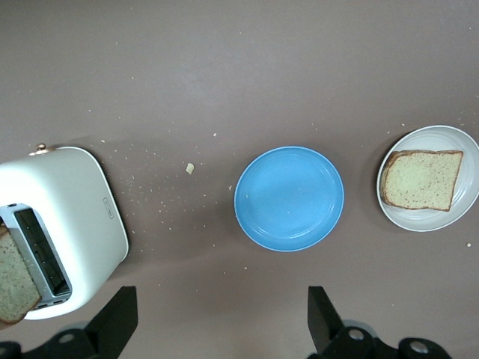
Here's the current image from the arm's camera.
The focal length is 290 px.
The white toaster on the left side of the tool? (yes/no)
Yes.

Q: how far are the fingertips from the blue plate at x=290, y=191?
38cm.

How far ahead of the fingertips is the white toaster, measured along the gripper's pointing direction?
21cm.

